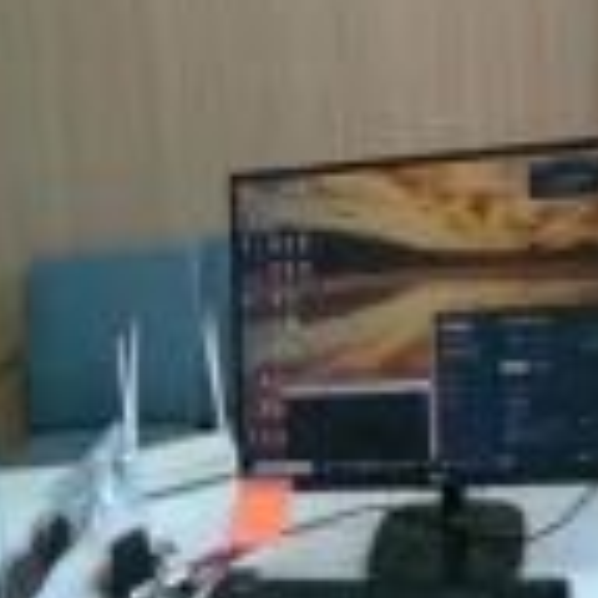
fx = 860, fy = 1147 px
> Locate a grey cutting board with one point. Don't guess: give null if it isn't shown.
null
> Find the black-framed monitor. Give the pixel, then the depth in m. Don't guess: give null if it isn't shown.
<439, 289>, 1.1 meters
